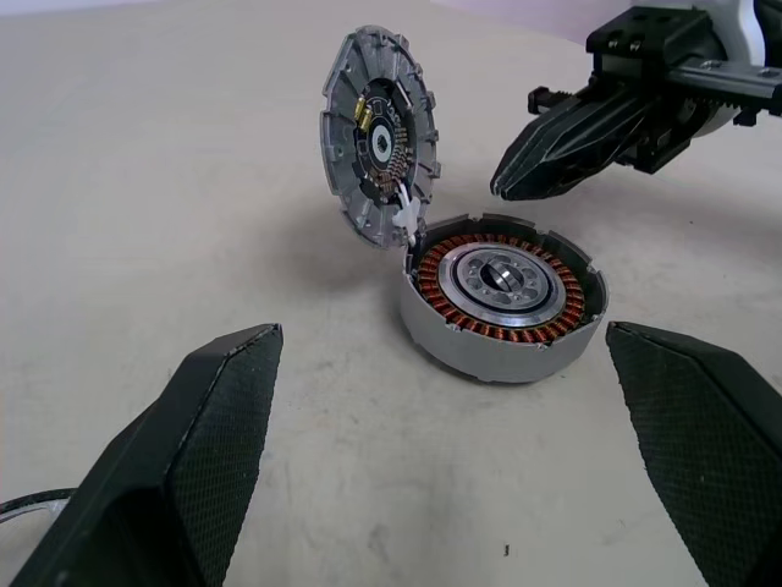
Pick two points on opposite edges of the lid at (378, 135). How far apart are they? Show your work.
Actual size ≈ 8.4 cm
Edge pixels: (367, 26), (391, 246)
Size in pixels = √((391 - 367)² + (246 - 26)²) = 221 px
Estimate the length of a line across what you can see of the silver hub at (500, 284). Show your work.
Actual size ≈ 5.5 cm
Edge pixels: (440, 264), (564, 306)
Size in pixels = √((564 - 440)² + (306 - 264)²) = 131 px
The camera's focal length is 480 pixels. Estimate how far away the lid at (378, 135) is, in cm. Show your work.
Depth = focal length × actual size / size in pixels = 480 × 8.4 / 221 = 18.2 cm
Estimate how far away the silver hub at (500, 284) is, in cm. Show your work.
Depth = focal length × actual size / size in pixels = 480 × 5.5 / 131 = 20.2 cm
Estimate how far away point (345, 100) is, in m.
0.178
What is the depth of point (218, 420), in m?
0.069
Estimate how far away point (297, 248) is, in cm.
25.1
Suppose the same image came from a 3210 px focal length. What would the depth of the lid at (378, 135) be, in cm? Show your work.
Depth = focal length × actual size / size in pixels = 3210 × 8.4 / 221 = 122.0 cm
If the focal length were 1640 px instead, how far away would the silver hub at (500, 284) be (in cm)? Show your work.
Depth = focal length × actual size / size in pixels = 1640 × 5.5 / 131 = 68.9 cm
